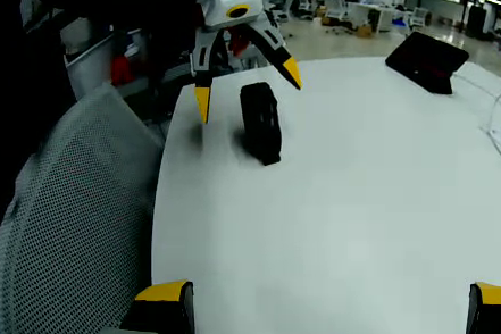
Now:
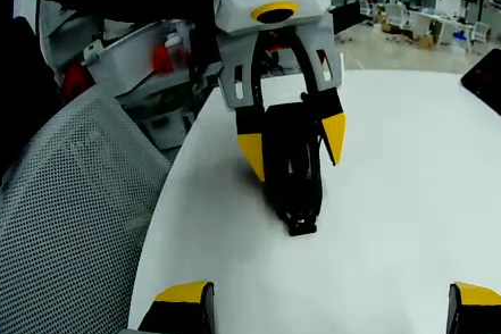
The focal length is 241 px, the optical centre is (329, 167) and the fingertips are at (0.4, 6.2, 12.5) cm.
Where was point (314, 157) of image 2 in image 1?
[274, 112]
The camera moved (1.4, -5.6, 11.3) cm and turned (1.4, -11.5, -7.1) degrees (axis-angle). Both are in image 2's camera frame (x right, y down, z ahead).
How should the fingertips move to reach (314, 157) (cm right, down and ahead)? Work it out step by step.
Same point in image 1: (274, 112)
Lens distortion: small
Without the rotation = (274, 112) rotated by (-1.4, 11.5, 7.1) degrees = (330, 116)
Parallax in y = 116 - 157 = -41 px
Pixels from centre = 116 - 167 = -51 px
Depth = (focal length · move down - pixels from centre · move ahead) / parallax = (241 · (-5.6) - (-51) · 11.3) / (-41) = (-1349.6 - (-576.3)) / (-41) = -773.3 / (-41) = 18.9 cm
Right of the camera = (x - centre x) · depth / focal length = (314 - 329) · 18.9 / 241 = -1.2 cm
Down from the camera = (y - centre y) · depth / focal length = (157 - 167) · 18.9 / 241 = -0.8 cm
Offset = (right, down, depth) - fingertips = (-1.2, -0.8, 18.9) - (0.4, 6.2, 12.5) = (-1.6, -7.0, 6.4) cm
Between the fingers? no
